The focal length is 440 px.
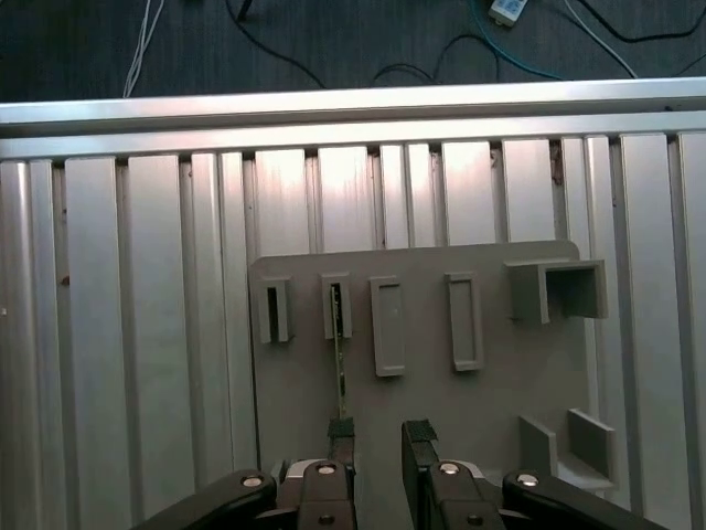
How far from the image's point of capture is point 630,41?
117.3 centimetres

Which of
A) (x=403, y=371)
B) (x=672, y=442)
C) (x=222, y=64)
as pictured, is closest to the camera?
(x=403, y=371)

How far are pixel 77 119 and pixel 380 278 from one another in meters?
0.214

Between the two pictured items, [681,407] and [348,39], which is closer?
[681,407]

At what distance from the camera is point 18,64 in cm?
110.6

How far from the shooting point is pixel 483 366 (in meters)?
0.260

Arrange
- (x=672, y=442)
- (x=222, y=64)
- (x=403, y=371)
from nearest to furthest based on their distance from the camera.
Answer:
1. (x=403, y=371)
2. (x=672, y=442)
3. (x=222, y=64)

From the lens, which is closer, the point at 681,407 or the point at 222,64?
the point at 681,407

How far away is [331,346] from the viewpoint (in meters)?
0.268

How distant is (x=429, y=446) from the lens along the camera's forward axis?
0.133m

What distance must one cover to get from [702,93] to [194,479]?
16.20 inches

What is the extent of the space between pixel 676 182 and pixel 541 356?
151mm

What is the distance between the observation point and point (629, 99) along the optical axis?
28.5 cm

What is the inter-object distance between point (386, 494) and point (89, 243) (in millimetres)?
242

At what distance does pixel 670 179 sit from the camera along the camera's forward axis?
29.0cm

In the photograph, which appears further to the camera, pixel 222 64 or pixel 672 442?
pixel 222 64

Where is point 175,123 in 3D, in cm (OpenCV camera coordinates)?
(-11.2, -9.5, 27.8)

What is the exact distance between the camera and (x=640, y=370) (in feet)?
0.926

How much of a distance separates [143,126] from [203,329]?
136 mm

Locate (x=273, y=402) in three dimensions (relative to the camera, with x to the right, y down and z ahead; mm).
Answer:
(-48, 80, 268)

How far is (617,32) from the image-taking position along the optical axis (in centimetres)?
117.1

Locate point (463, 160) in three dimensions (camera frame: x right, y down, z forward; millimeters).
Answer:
(73, -71, 282)

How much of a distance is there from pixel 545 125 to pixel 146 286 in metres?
0.276
